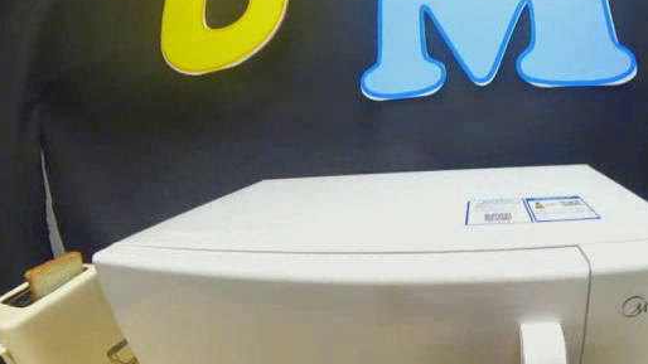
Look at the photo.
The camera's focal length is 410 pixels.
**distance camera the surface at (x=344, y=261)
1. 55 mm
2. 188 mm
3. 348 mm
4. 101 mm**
2. 188 mm

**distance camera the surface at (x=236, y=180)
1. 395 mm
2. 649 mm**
2. 649 mm

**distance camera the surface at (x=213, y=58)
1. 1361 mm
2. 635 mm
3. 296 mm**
2. 635 mm

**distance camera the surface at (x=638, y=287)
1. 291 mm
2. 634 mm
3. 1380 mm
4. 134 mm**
4. 134 mm

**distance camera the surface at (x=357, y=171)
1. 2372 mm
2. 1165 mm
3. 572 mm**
3. 572 mm

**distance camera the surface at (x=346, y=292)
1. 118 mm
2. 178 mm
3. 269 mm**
2. 178 mm

